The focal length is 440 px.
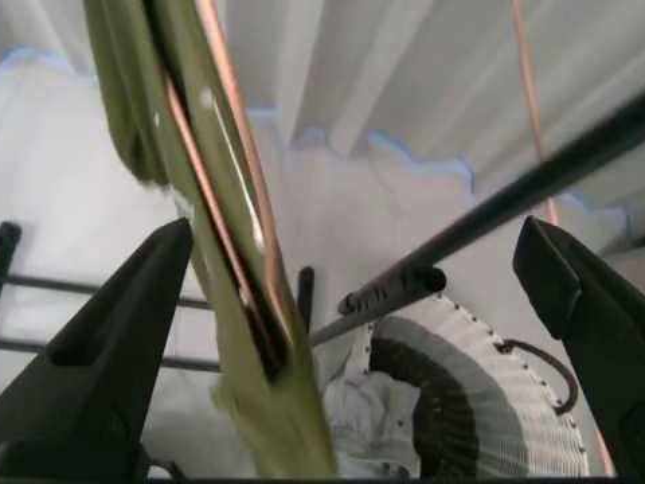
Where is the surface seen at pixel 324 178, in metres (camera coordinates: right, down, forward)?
(0.006, -0.182, 1.236)

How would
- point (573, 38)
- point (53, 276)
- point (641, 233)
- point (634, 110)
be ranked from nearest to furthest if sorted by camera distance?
point (634, 110), point (573, 38), point (53, 276), point (641, 233)

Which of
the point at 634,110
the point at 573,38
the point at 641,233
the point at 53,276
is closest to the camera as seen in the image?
the point at 634,110

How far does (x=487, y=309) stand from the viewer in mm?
1235

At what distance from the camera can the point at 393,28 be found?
0.84 meters

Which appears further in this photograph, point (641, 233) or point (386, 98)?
point (641, 233)

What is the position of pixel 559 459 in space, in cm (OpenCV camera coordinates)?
(39.3, 36.0, 71.4)

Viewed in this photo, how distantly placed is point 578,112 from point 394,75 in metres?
0.45

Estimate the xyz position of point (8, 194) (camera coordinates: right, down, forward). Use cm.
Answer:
(-75.5, -11.5, 103.7)

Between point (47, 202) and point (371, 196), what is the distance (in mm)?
837

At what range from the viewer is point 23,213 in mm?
1031

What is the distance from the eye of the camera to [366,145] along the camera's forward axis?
129.8 centimetres

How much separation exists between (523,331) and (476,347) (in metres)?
0.54

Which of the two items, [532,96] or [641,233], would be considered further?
[641,233]

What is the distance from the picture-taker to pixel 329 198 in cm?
122.0

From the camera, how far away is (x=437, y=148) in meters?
1.26

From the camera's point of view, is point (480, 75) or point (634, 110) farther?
point (480, 75)

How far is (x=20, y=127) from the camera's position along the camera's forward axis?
3.592 feet

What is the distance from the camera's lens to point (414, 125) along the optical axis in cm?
119.4

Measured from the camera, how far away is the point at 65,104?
114.0cm

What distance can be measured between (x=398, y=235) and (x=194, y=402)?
2.233ft

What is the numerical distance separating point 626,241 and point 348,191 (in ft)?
3.04

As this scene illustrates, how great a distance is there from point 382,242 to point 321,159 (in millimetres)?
294
